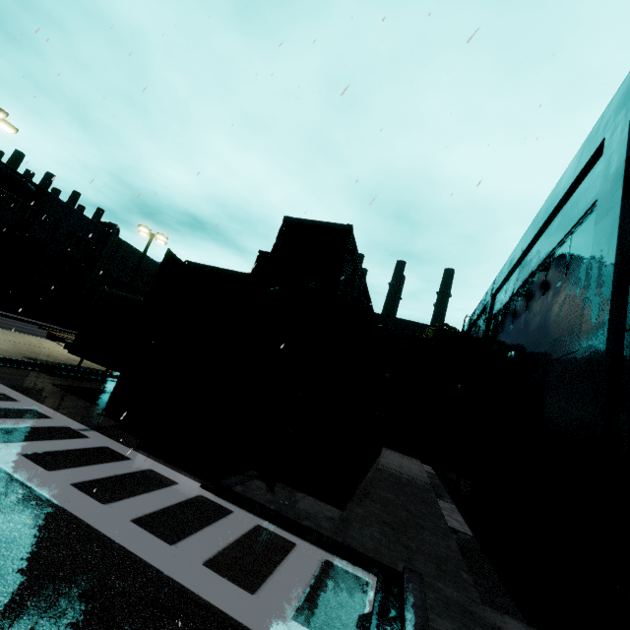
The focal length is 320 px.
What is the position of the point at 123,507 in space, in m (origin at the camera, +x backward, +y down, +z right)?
(-5.19, 3.17, -3.15)

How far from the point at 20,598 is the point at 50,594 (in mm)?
245

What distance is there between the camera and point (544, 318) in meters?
8.85

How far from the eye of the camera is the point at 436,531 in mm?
8484

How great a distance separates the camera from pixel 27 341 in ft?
61.6

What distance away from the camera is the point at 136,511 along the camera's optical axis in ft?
17.0

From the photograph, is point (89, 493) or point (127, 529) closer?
point (127, 529)

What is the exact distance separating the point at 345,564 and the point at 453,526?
614cm

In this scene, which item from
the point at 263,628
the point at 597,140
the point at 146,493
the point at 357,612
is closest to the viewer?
the point at 263,628

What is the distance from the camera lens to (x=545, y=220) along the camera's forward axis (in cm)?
1030

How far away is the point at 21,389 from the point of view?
32.3 ft

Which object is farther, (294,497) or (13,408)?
(13,408)

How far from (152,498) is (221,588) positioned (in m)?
2.46

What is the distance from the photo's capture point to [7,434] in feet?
21.1

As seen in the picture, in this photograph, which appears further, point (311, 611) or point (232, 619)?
point (311, 611)

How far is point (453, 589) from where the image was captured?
555 cm

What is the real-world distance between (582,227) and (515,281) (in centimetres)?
533

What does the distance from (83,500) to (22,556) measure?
1.53m

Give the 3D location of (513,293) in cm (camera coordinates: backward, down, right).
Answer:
(-1302, -87, 820)

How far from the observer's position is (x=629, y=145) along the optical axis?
610 centimetres

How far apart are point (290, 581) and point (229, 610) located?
1.23m

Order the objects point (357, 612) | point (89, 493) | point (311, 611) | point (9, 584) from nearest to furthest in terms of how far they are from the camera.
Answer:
point (9, 584), point (311, 611), point (357, 612), point (89, 493)

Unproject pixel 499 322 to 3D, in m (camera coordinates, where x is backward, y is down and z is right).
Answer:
(-14.84, 0.35, 8.69)
